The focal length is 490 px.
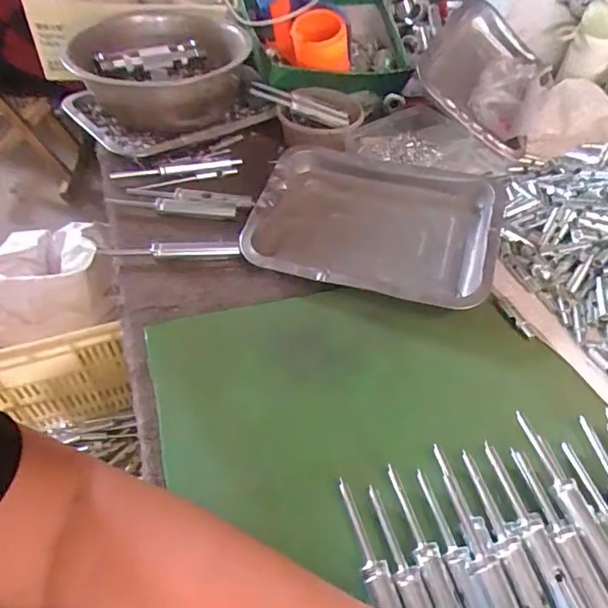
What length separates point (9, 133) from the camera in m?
1.449

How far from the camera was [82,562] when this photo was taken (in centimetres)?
27.1

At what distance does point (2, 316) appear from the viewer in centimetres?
91.5

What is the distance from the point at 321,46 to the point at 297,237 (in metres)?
0.295

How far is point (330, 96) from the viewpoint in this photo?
2.254ft

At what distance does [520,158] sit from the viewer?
25.27 inches

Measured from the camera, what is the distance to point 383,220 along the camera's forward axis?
56.0 cm

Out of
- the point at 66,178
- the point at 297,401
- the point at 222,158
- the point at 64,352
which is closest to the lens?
the point at 297,401

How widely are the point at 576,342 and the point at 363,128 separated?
0.372 meters

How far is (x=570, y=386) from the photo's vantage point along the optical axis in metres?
0.417

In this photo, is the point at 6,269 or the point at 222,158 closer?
the point at 222,158

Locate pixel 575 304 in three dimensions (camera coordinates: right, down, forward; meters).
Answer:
(0.285, 0.000, 0.495)

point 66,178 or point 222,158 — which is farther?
point 66,178

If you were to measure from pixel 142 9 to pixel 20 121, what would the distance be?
0.899m

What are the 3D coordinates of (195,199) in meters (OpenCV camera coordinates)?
(-0.122, -0.118, 0.576)

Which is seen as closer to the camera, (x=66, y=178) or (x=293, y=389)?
(x=293, y=389)

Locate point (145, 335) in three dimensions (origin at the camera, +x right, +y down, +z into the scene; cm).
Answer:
(-14.0, 2.9, 44.5)

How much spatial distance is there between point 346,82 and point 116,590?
0.667 m

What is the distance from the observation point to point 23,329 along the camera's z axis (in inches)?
36.50

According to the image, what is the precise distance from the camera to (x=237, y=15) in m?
0.715

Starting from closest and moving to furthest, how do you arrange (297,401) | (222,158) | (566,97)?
(297,401)
(222,158)
(566,97)

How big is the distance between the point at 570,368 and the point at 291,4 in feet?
1.996

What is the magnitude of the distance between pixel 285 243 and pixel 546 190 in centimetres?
32.0
